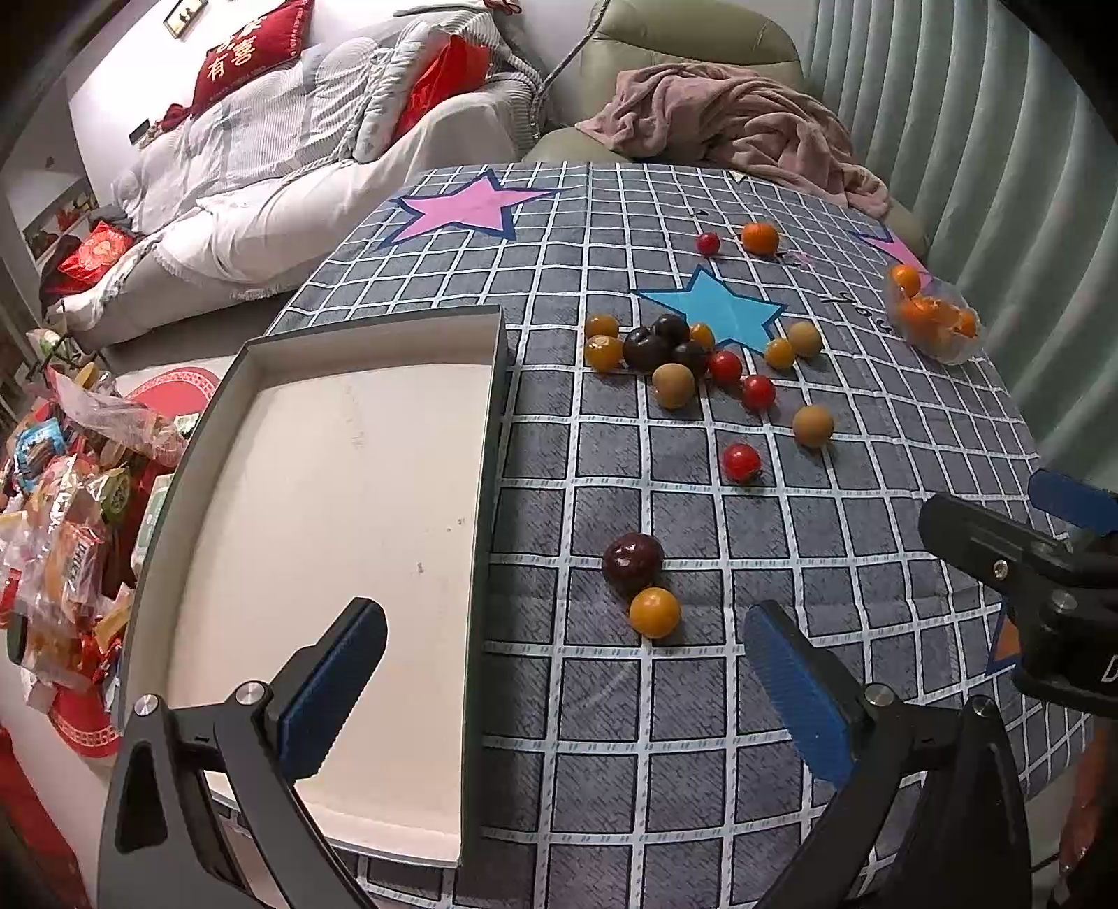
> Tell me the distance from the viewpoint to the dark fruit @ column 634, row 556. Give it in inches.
7 inches
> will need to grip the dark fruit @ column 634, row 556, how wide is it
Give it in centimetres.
3 centimetres
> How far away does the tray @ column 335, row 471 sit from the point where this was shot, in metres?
0.22 metres
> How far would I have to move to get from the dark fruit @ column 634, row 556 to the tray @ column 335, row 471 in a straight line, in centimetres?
17 centimetres
